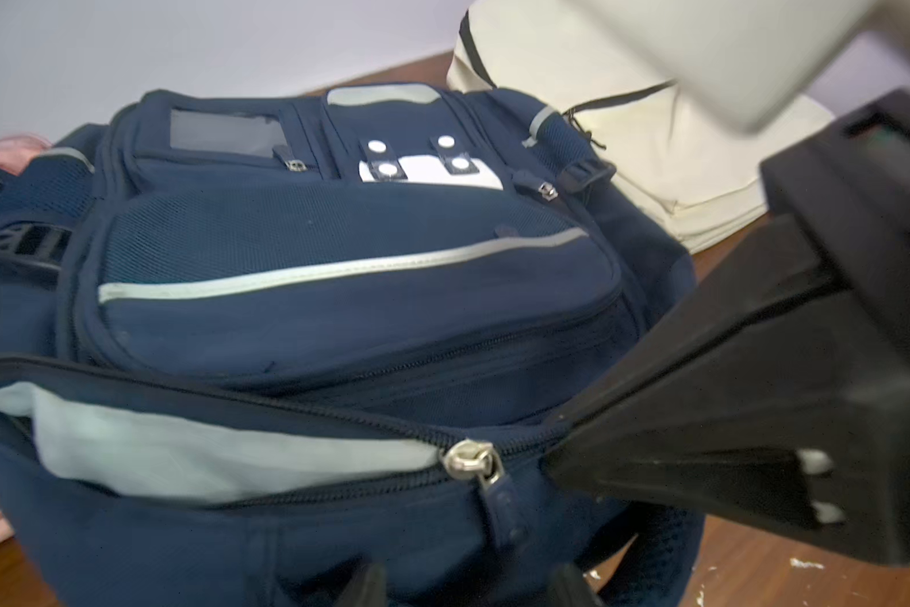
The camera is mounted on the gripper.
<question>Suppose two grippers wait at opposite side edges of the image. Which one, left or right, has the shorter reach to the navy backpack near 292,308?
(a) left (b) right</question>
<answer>a</answer>
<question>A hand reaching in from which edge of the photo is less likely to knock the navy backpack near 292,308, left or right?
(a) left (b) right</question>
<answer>b</answer>
